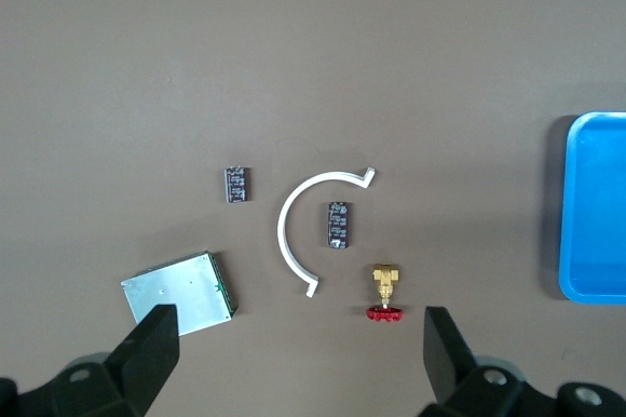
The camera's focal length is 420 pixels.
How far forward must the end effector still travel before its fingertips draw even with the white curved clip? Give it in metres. 0.409m
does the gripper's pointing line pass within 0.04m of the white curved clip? no
